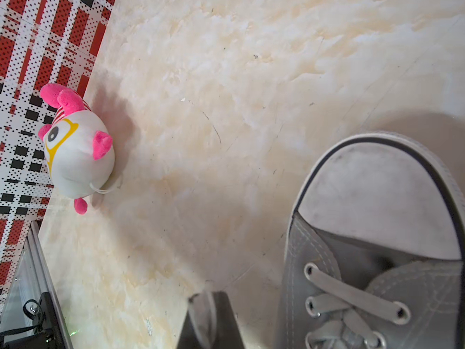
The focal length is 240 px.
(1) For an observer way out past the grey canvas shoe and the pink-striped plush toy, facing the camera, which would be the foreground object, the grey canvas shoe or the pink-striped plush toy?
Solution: The pink-striped plush toy.
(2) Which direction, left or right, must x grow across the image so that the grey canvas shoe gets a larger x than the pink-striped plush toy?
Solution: Right.
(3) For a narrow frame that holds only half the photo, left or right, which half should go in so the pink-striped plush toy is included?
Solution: Left.
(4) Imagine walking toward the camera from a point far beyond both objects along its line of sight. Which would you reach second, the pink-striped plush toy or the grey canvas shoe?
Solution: The grey canvas shoe.
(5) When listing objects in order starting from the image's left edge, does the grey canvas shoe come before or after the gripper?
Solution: After.
